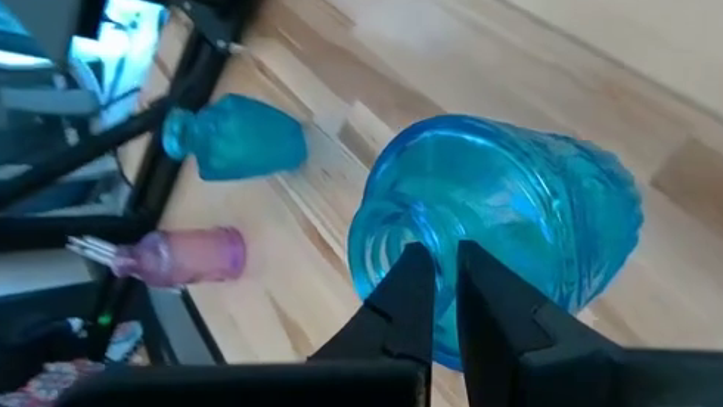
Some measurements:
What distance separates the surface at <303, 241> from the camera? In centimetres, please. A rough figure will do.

51 centimetres

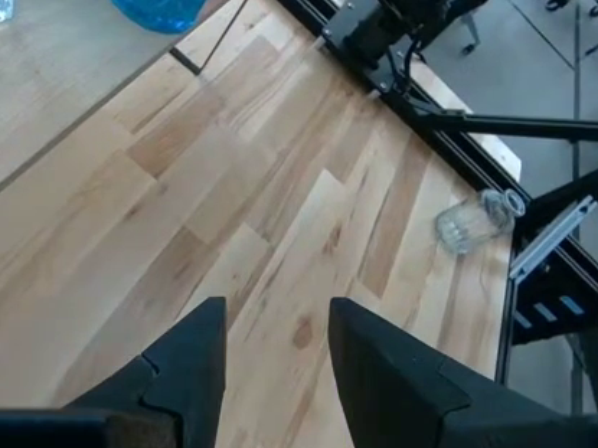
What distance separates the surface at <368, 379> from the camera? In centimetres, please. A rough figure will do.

8 centimetres

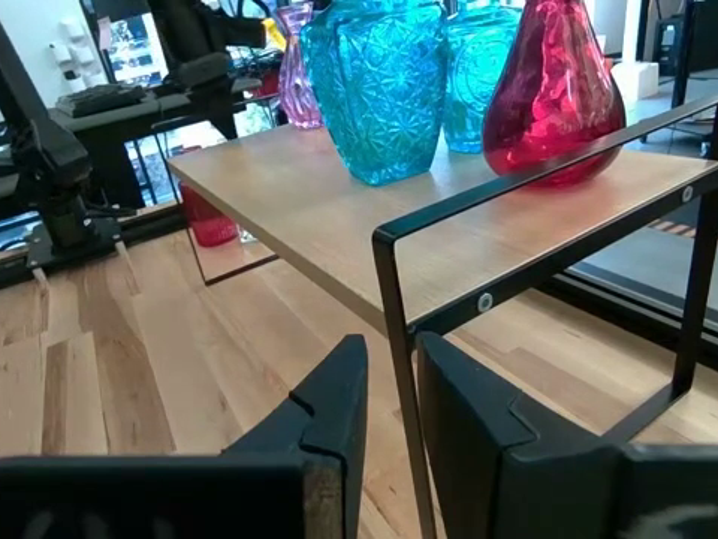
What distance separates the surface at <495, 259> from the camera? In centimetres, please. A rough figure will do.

19 centimetres

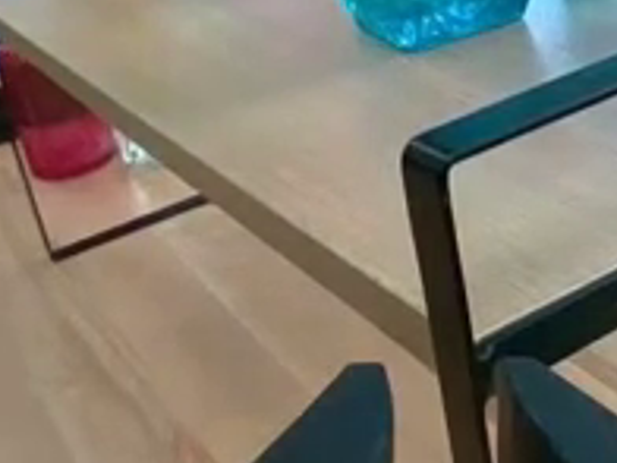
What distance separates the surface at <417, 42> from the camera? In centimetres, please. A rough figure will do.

30 centimetres

